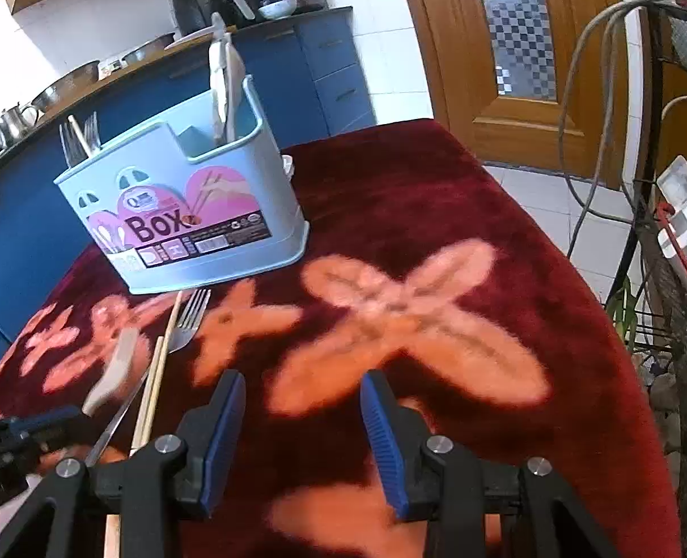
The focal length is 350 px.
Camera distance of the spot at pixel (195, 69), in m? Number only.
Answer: 0.754
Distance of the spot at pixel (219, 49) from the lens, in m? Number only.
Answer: 0.211
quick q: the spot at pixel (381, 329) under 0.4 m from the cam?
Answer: yes
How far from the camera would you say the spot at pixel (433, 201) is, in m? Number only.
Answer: 0.299
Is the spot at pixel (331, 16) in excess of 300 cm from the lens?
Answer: no
